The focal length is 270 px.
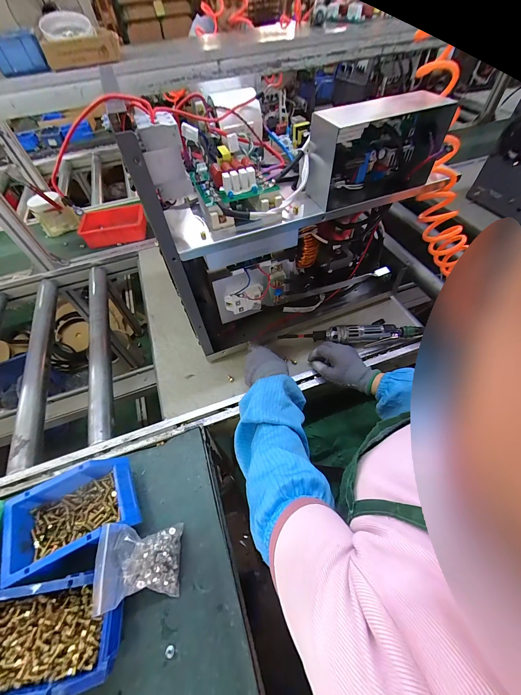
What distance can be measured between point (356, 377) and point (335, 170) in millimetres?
350

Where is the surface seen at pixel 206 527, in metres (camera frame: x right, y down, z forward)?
(-0.083, 0.275, 0.411)

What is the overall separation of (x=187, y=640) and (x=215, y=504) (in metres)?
0.152

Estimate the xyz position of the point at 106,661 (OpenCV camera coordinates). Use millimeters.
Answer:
(-179, 364, 311)

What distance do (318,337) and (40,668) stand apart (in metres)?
0.618

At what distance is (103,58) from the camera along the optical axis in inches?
21.46

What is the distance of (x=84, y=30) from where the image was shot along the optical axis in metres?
0.562

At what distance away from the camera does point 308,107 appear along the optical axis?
53.48 inches

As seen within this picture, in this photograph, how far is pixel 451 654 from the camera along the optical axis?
0.115m

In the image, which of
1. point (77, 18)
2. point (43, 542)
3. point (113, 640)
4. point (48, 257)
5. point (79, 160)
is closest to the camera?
point (113, 640)

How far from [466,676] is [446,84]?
67.3 centimetres

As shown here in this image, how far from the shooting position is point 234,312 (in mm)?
551

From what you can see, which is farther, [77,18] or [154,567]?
[77,18]

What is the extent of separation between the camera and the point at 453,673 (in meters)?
0.110

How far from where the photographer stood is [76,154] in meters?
1.220

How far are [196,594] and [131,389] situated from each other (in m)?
0.615

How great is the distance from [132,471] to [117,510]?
0.066 meters

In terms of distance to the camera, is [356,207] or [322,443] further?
[322,443]

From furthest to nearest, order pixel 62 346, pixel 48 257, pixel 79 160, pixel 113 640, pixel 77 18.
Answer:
pixel 62 346, pixel 79 160, pixel 48 257, pixel 77 18, pixel 113 640

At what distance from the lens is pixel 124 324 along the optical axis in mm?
1549

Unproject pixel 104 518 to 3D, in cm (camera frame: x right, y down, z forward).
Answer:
(-22.8, 25.1, 39.3)

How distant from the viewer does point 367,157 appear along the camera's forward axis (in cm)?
40.1

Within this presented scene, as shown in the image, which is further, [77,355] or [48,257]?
[77,355]
